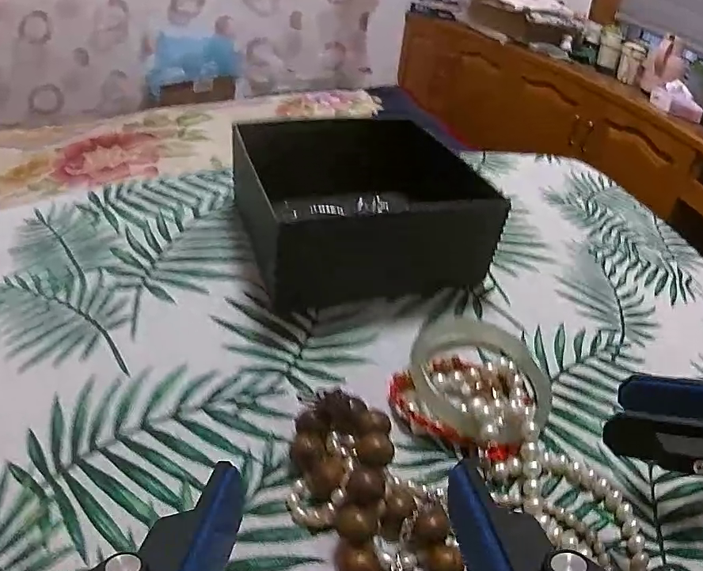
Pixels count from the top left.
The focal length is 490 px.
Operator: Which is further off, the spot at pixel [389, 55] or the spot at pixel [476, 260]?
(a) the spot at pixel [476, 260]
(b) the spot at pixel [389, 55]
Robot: b
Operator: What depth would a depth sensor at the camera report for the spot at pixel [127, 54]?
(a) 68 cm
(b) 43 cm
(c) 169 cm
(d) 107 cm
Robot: c
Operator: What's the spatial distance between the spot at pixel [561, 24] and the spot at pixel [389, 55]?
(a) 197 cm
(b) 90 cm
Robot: b
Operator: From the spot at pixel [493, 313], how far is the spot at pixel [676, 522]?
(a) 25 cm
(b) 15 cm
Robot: b
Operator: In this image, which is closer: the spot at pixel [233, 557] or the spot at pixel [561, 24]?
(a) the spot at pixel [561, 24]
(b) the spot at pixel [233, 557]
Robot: b
